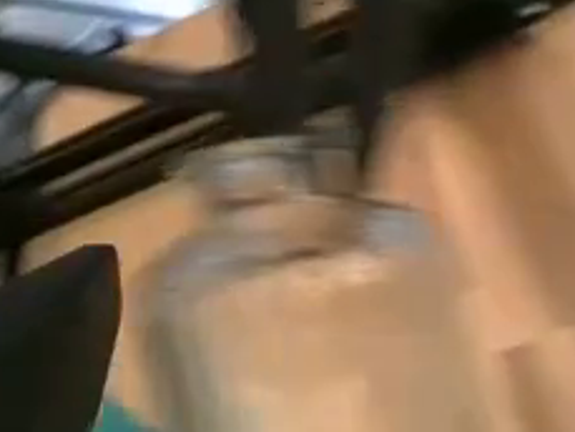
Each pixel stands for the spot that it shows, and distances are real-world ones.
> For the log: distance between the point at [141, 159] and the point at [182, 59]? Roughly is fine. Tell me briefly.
Around 5 inches, point to point.
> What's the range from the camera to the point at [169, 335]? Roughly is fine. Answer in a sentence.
The point at [169, 335] sits about 6 inches away.
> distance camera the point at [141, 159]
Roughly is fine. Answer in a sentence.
It's 25 inches away.
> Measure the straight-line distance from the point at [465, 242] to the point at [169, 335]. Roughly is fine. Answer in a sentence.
It's about 14 inches.
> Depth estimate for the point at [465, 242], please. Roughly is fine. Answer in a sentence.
The point at [465, 242] sits about 18 inches away.
